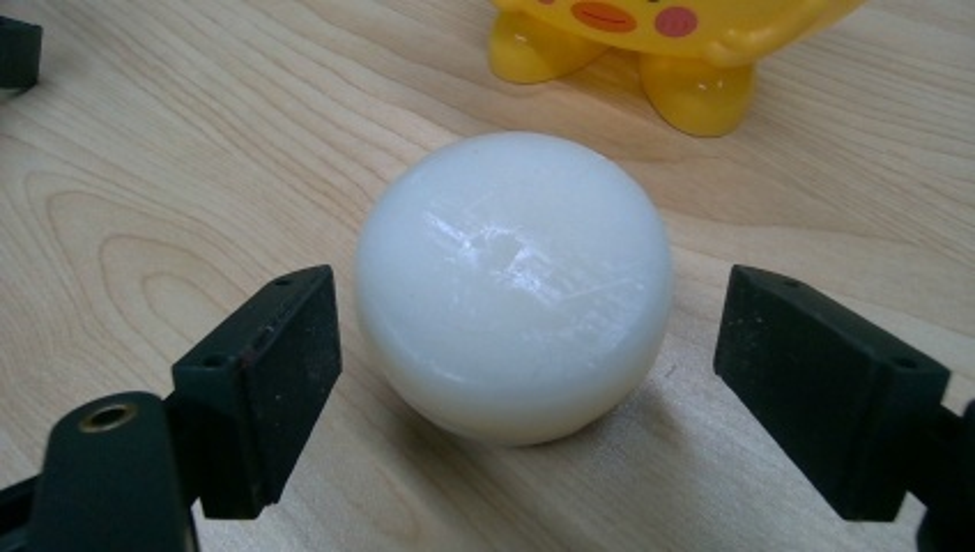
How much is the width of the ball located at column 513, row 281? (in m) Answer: Something like 0.060 metres.
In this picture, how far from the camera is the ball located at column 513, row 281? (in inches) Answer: The camera is 3.6 inches from the ball located at column 513, row 281.
